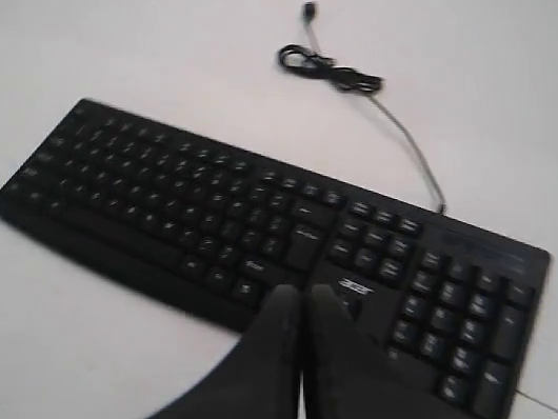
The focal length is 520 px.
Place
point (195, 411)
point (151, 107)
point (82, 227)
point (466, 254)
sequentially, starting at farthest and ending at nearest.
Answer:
1. point (151, 107)
2. point (82, 227)
3. point (466, 254)
4. point (195, 411)

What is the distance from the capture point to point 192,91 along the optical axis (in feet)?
1.757

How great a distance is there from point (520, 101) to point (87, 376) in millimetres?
421

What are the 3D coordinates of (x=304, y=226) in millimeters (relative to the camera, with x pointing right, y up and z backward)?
(20, -13, -392)

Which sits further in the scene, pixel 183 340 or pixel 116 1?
pixel 116 1

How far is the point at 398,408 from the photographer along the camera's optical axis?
6.6 centimetres

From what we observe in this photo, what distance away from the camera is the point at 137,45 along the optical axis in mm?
590

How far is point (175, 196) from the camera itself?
43.1 cm

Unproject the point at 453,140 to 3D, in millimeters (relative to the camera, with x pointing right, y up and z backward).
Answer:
(152, 60, -448)

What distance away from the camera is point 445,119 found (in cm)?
46.3

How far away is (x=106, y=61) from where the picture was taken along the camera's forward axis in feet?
1.910

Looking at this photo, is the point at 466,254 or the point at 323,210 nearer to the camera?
the point at 466,254

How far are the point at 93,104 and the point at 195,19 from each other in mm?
170

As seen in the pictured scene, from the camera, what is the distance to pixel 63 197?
0.451m

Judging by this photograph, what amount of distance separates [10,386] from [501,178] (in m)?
0.405

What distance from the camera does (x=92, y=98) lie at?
1.806 feet

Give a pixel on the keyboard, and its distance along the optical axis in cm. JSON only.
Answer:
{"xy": [221, 216], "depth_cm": 41.2}

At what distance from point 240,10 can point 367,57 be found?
17.2cm
